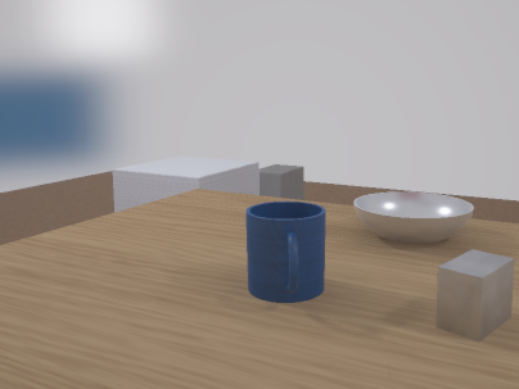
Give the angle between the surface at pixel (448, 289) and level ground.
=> 90 deg.
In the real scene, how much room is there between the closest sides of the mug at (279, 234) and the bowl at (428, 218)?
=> 149 mm.
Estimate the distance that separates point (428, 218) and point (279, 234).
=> 263 mm.
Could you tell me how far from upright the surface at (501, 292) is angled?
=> 0 deg.
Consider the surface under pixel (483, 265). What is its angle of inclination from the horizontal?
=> 0 deg.
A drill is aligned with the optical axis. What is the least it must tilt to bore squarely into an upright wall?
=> 12 deg.
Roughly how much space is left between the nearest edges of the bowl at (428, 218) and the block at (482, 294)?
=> 171 mm.
